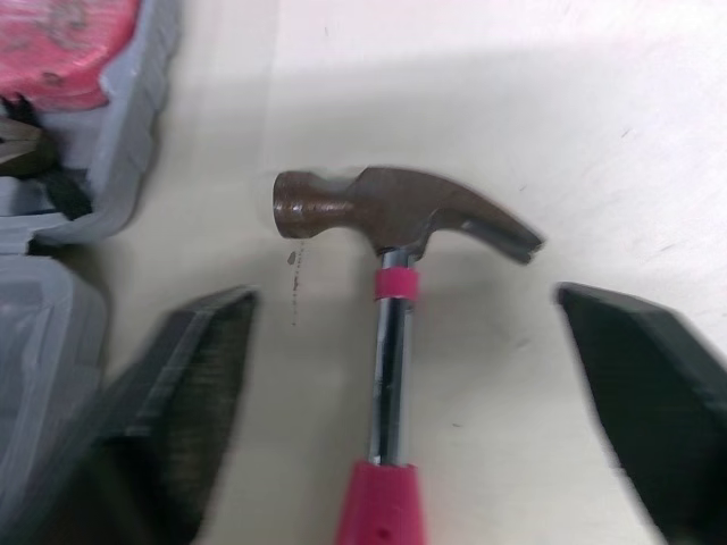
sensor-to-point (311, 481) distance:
108 mm
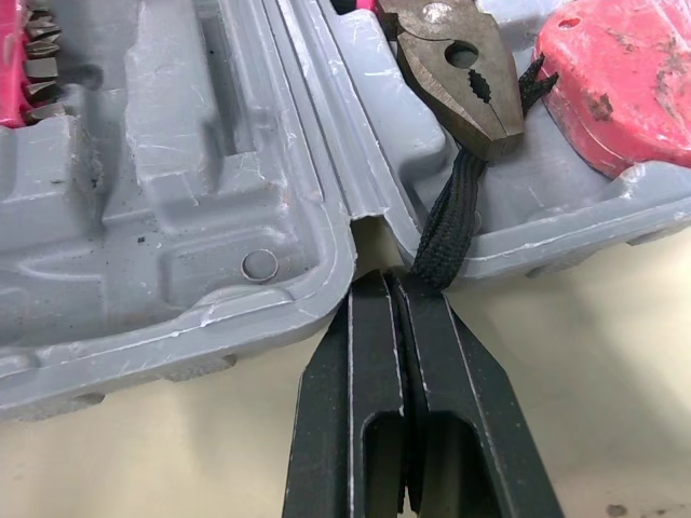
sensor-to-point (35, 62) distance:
107 mm
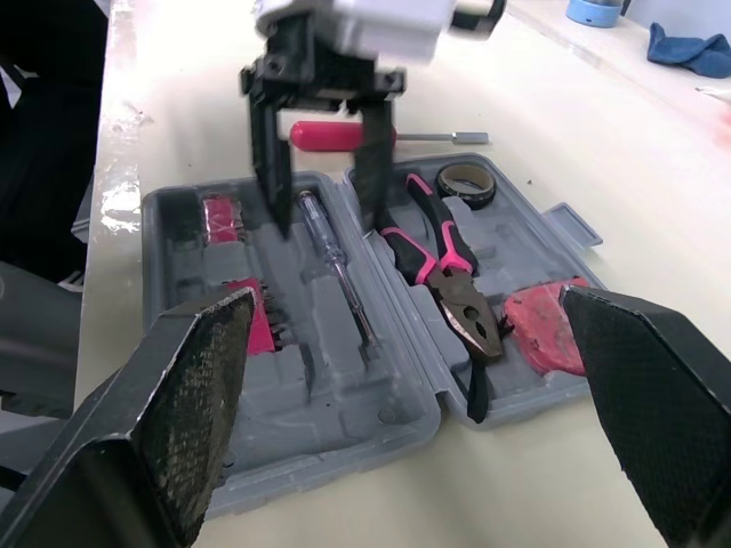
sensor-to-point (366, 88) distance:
216 mm
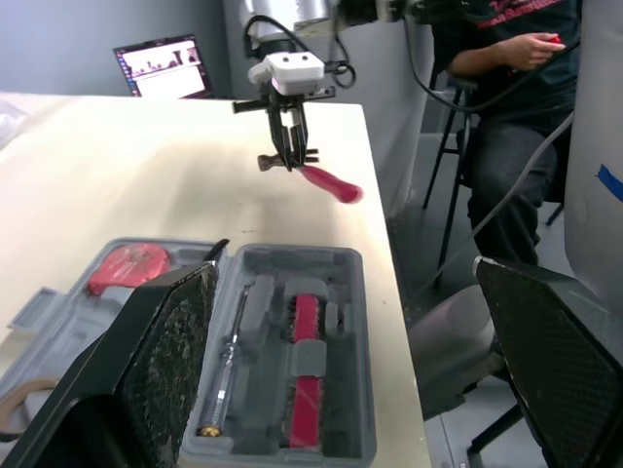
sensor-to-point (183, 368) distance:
76 mm
